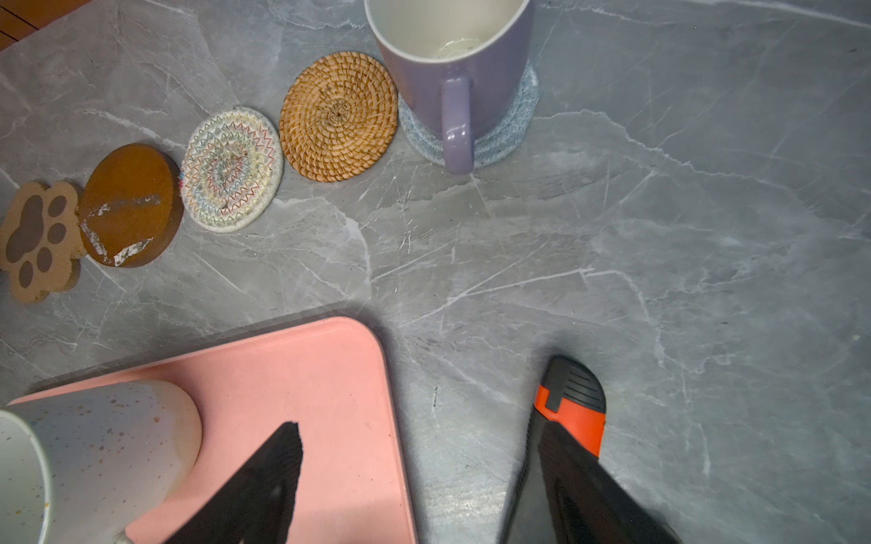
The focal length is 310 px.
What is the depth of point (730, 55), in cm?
20.1
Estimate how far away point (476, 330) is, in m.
0.213
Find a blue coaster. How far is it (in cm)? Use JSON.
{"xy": [503, 138], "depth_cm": 22.0}
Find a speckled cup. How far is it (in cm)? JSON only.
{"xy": [101, 448], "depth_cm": 17.5}
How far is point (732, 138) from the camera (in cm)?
19.5
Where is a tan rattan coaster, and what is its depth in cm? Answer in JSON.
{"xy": [337, 123], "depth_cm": 25.2}
